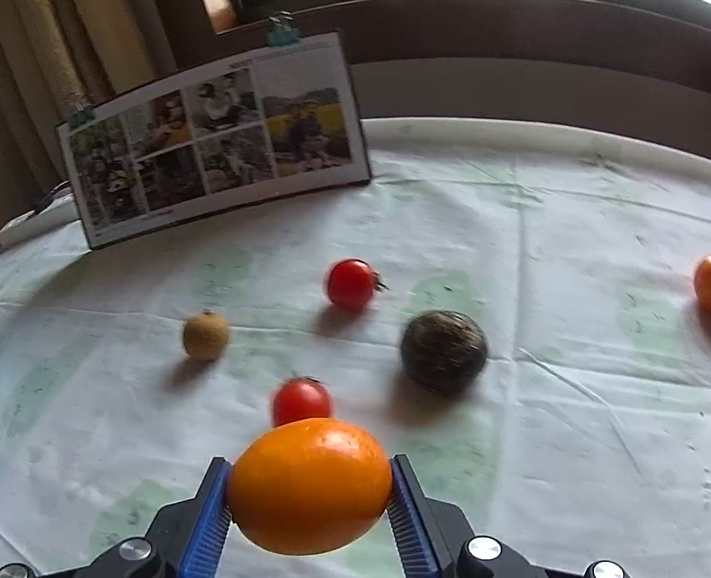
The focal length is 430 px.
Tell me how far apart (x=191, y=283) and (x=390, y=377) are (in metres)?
0.168

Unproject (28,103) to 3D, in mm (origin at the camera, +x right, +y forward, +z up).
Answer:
(-672, 659, 440)

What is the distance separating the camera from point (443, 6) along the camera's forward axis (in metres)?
0.568

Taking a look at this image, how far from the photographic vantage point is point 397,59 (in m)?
0.650

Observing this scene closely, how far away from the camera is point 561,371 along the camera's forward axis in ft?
0.598

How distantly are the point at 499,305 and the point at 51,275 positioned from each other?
41.8cm

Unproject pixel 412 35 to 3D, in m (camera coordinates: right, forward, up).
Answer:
(0.103, 0.617, 0.422)

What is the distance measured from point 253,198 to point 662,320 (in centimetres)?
33.2

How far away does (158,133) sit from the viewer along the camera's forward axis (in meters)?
0.350

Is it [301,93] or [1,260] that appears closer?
[301,93]

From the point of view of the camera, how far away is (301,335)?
9.00 inches

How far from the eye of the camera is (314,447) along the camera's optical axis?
9.7 cm

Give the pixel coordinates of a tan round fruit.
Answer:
[206,334]

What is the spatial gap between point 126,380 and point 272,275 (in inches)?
4.54

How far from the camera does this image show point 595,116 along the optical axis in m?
0.573

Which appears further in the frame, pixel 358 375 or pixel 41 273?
pixel 41 273

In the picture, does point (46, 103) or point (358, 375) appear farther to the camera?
point (46, 103)

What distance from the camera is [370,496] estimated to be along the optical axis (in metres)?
0.094
